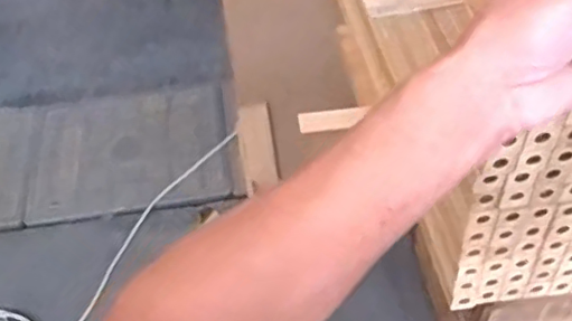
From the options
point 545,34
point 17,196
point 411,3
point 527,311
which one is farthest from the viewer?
point 17,196

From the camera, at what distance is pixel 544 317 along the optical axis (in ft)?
3.888

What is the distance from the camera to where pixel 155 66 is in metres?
2.004

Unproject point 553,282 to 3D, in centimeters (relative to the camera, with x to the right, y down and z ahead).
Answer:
(26.1, 11.9, 67.0)

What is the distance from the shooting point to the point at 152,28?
2112 millimetres

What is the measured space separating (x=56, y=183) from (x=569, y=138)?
5.020 ft

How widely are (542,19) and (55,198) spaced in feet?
5.412

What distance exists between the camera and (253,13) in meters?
1.240

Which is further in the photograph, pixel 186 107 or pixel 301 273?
pixel 186 107

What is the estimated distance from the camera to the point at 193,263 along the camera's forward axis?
36.3 cm

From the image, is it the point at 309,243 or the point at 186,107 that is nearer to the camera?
the point at 309,243

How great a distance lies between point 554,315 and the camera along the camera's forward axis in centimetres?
118.6

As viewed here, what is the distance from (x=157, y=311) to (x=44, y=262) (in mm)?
1388

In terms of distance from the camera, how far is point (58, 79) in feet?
6.835

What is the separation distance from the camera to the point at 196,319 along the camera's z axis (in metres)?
0.343

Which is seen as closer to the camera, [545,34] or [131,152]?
[545,34]

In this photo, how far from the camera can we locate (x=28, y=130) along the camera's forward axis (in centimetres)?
196.8

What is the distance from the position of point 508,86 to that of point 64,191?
160.0 centimetres

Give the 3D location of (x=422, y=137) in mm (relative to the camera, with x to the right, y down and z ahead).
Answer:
(69, -12, 341)

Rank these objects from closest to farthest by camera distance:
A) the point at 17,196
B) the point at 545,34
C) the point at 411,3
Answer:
the point at 545,34 → the point at 411,3 → the point at 17,196

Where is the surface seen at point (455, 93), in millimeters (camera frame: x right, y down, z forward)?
(84, -34, 335)

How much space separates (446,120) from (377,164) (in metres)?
0.041

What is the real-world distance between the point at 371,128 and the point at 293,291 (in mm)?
94
